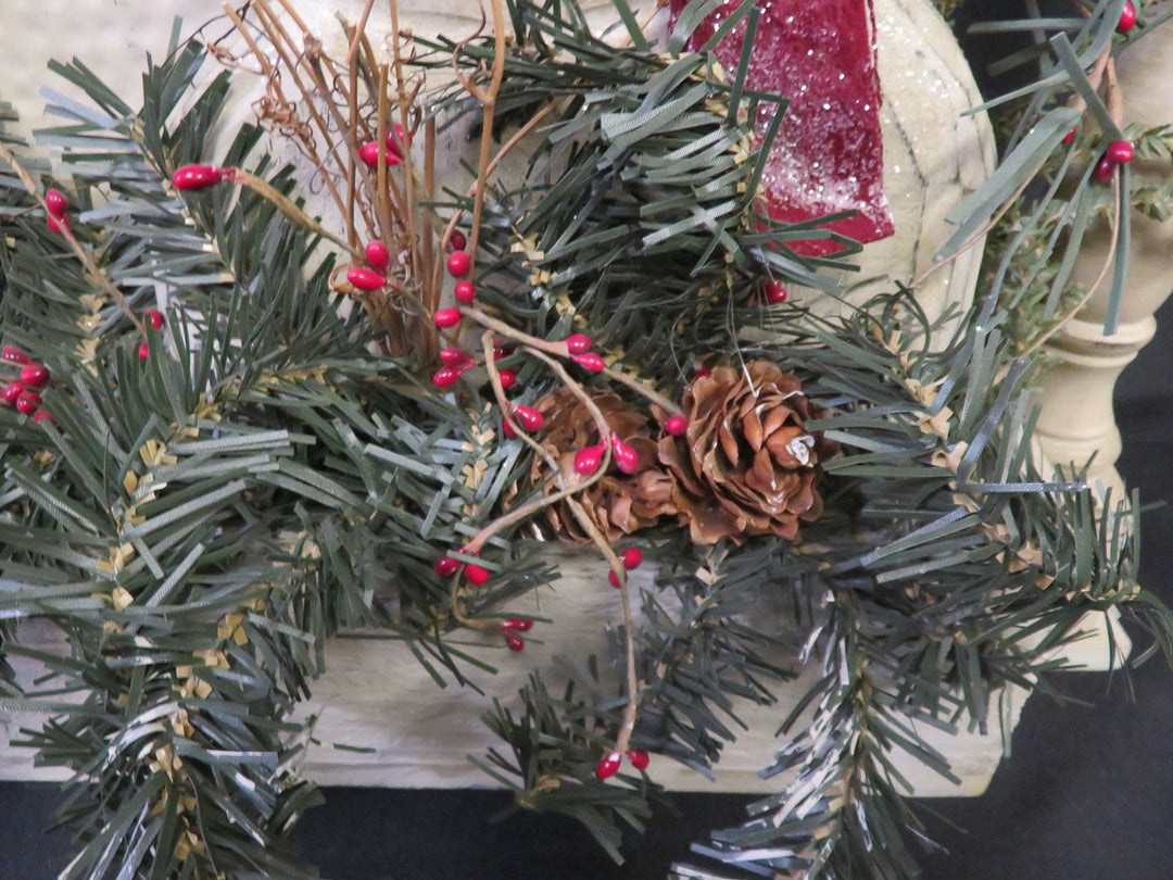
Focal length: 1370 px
Query: Camera distance of the pine cone at (746,454)?
[A] 0.77 m [B] 0.40 m
Result: B
Query: How far is the spot at pixel (281,256) from where the picture was taken?
[A] 1.29 m [B] 0.41 m [C] 0.61 m [D] 0.89 m
Result: B
Query: Estimate the distance from the camera to the spot at pixel (842,135).
[A] 0.42 m [B] 0.89 m
Result: A
